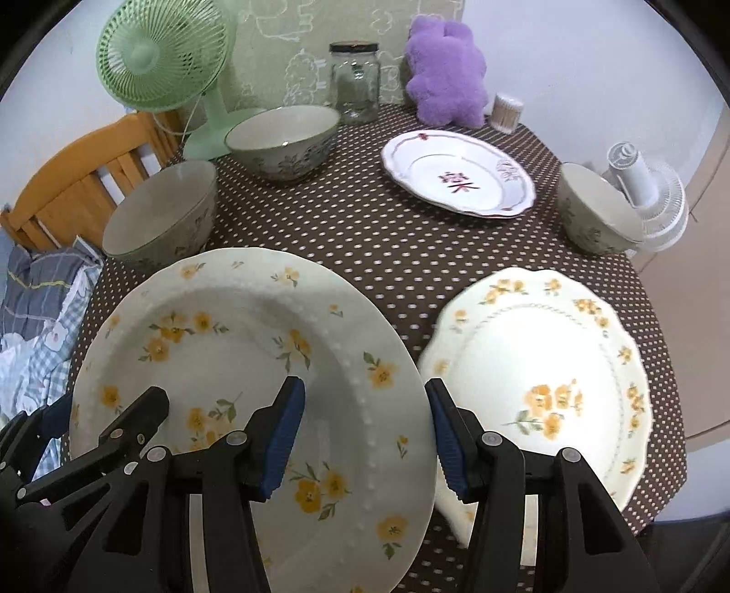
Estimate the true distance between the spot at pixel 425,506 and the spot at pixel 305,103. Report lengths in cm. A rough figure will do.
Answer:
roughly 59 cm
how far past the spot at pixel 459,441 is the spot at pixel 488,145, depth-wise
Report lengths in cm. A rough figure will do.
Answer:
By about 22 cm.
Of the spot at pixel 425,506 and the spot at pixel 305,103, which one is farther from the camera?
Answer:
The more distant is the spot at pixel 305,103.
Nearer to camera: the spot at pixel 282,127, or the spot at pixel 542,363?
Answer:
I'd say the spot at pixel 542,363.
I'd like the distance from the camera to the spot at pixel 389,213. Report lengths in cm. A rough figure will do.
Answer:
26 cm or so.
